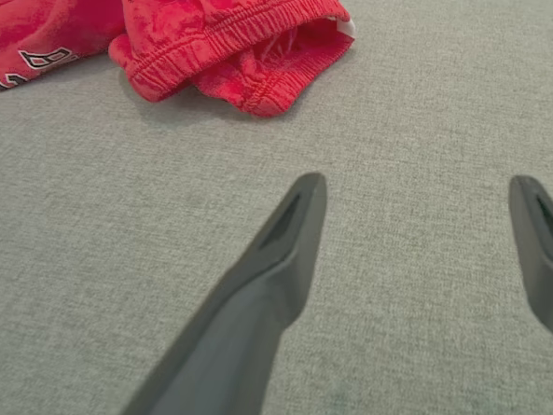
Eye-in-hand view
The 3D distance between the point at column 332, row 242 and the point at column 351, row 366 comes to 5.1cm.
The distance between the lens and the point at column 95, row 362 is 18.4cm.
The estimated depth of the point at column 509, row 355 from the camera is 15.4cm.
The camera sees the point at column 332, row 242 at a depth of 19.5cm.
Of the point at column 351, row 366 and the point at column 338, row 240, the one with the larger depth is the point at column 338, row 240.
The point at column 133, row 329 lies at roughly 18.9cm from the camera.
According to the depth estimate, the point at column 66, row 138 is 26.3cm from the camera.
